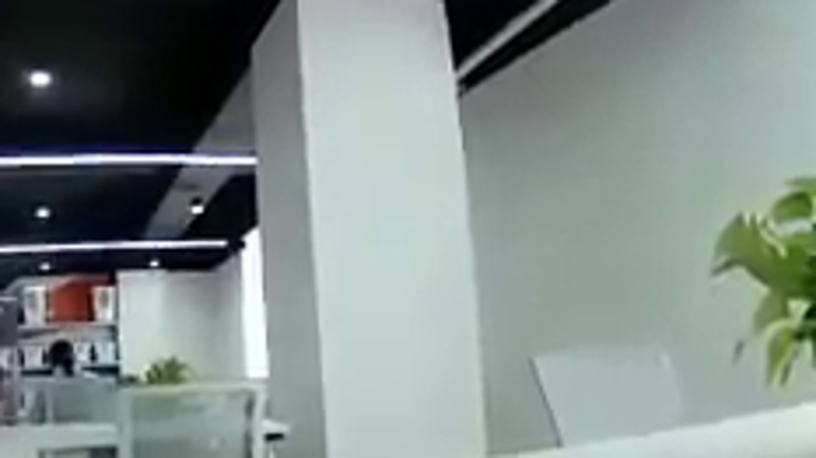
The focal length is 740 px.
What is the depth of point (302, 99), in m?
2.94
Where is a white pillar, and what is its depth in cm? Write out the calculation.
Pixel: (362, 176)
Endpoints: (264, 234), (467, 222)
Apparent size = sqrt((467 - 264)^2 + (234 - 222)^2) = 203 px
Actual size ≈ 87.6 cm
Distance from the camera = focal length * actual size / apparent size = 740 * 87.6 / 203 = 319.3 cm
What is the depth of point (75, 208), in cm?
514.1
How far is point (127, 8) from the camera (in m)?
3.23
